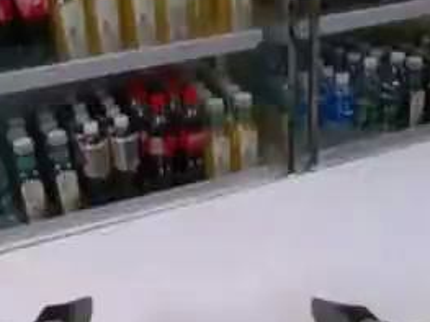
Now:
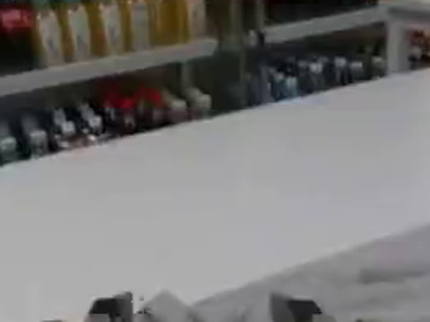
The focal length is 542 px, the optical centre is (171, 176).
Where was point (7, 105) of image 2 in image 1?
[22, 100]
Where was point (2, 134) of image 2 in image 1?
[17, 134]
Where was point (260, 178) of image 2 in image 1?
[415, 312]
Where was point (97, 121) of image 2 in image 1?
[123, 120]
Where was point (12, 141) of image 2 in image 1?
[28, 142]
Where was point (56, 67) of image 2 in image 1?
[79, 60]
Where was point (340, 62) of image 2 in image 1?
[397, 57]
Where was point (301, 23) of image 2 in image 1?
[358, 12]
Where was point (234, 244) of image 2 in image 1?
out of view
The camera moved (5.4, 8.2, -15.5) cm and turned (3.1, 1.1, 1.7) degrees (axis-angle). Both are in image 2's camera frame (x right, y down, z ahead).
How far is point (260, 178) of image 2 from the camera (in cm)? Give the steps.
Match in image 1: (415, 312)
Lens distortion: small
With the camera's turn undone = (415, 312) rotated by (-3.1, -1.1, -1.7) degrees = (410, 335)
Parallax in y = 335 - 178 = 157 px
Pixels from centre = 335 - 176 = 159 px
Depth = (focal length · move down - pixels from centre · move ahead) / parallax = (542 · 8.2 - 159 · (-15.5)) / 157 = (4444.4 - (-2464.5)) / 157 = 6908.9 / 157 = 44.0 cm
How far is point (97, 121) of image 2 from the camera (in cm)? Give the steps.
Match in image 1: (123, 120)
Lens distortion: small
With the camera's turn undone = (123, 120) rotated by (-3.1, -1.1, -1.7) degrees = (112, 151)
Parallax in y = 151 - 121 = 30 px
Pixels from centre = 151 - 176 = -25 px
Depth = (focal length · move down - pixels from centre · move ahead) / parallax = (542 · 8.2 - (-25) · (-15.5)) / 30 = (4444.4 - 387.5) / 30 = 4056.9 / 30 = 135.2 cm
